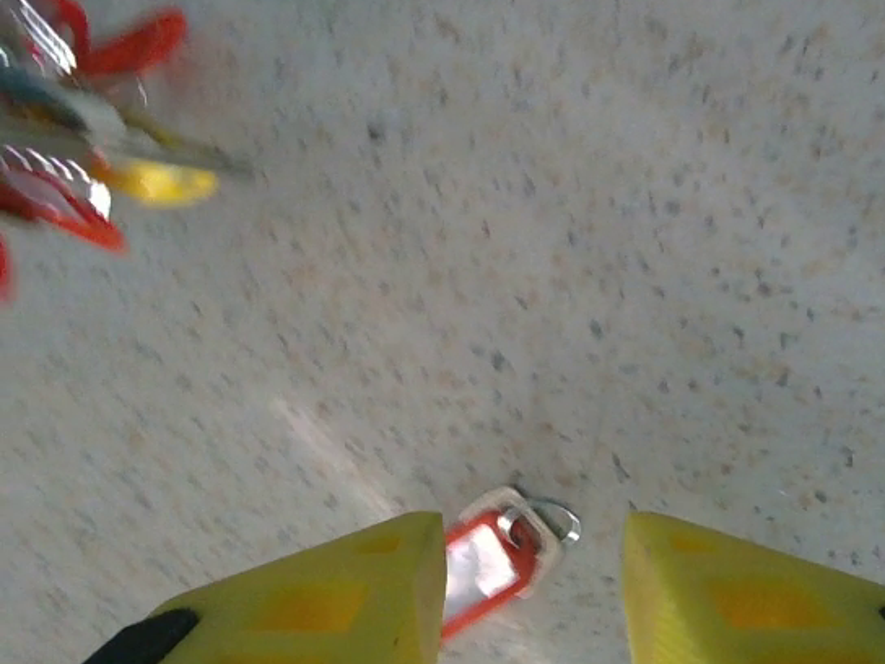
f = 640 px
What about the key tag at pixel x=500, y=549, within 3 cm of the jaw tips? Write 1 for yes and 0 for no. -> 0
